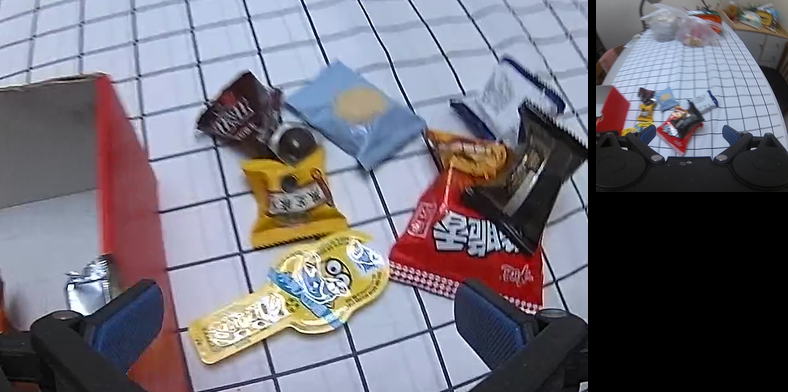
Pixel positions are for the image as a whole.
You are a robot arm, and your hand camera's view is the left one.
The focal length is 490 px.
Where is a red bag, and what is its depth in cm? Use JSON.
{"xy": [465, 248], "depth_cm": 27.0}
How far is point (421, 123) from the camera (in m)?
0.33
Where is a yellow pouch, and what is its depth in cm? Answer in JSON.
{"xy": [291, 206], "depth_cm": 28.3}
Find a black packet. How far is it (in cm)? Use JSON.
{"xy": [526, 171], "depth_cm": 25.7}
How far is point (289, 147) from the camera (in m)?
0.30
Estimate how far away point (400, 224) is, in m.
0.30
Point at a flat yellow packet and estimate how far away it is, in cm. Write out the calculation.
Pixel: (291, 305)
Edge pixels: (213, 365), (372, 246)
Span in the image = √((372 - 213)² + (365 - 246)²) = 199 px
Real span ≈ 11.4 cm
Distance = focal length × real span / span in the image = 490 × 11.4 / 199 = 28.1 cm
